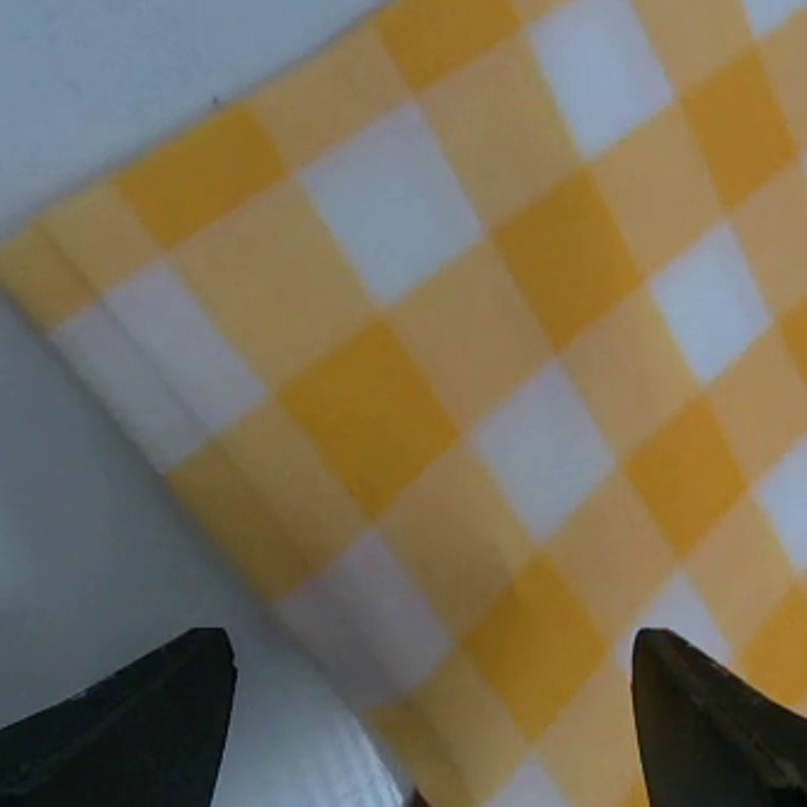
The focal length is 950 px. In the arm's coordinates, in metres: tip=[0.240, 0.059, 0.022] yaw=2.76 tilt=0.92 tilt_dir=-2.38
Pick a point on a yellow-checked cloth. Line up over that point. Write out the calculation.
Yellow-checked cloth: at (769, 301)
Where the gripper would land: (392, 628)
Error right in the image ≈ 0.089 m
Error up in the image ≈ 0.064 m
Image right, in the arm's axes = (cos(yaw), sin(yaw)) = (cos(2.76), sin(2.76)) = (-0.928, 0.372)
Image up, in the arm's axes = (-sin(yaw), cos(yaw)) = (-0.372, -0.928)
Move = error right × image right + error up × image up = 0.089 × (-0.928, 0.372) + 0.064 × (-0.372, -0.928) = (-0.106, -0.026) m
Target = tip + move = (0.240, 0.059) + (-0.106, -0.026) = (0.134, 0.033) m
Distance to move = √((-0.106)² + (-0.026)²) = 0.109 m
Lined up to begin with (within 0.02 m)? 0.109 ≥ 0.02, so no
